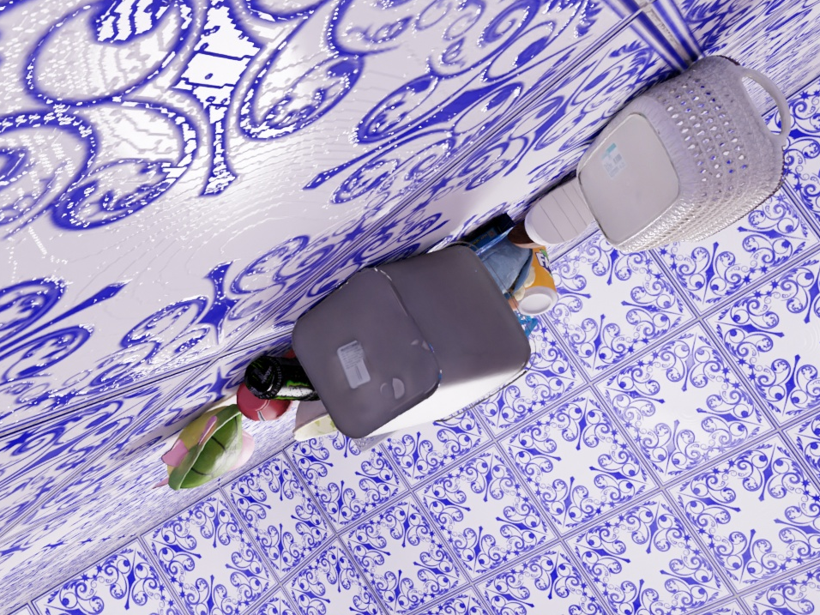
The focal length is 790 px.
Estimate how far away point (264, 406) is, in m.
1.030
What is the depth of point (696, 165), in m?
0.869
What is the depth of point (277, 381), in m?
0.957
